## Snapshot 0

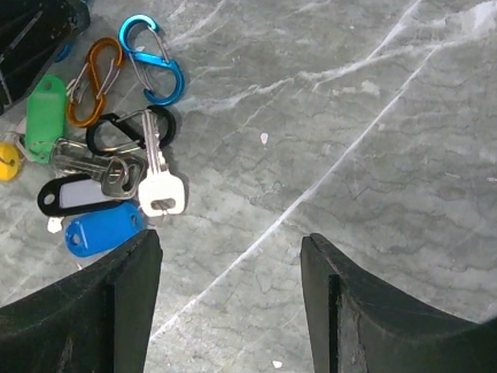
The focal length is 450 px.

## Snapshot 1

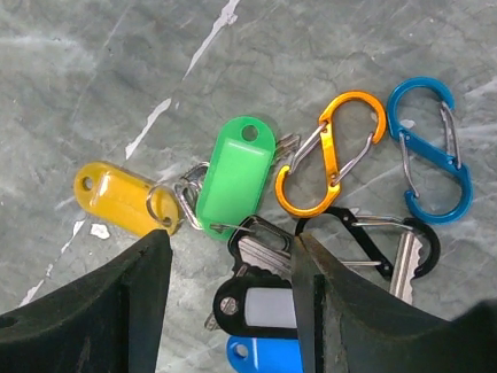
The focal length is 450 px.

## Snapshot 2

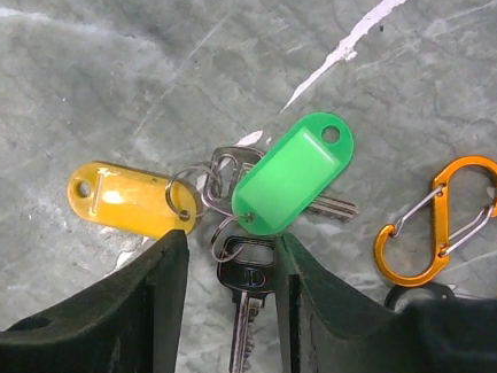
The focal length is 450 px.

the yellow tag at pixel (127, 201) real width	2.2cm
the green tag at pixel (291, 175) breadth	2.2cm
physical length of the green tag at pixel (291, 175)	4.9cm
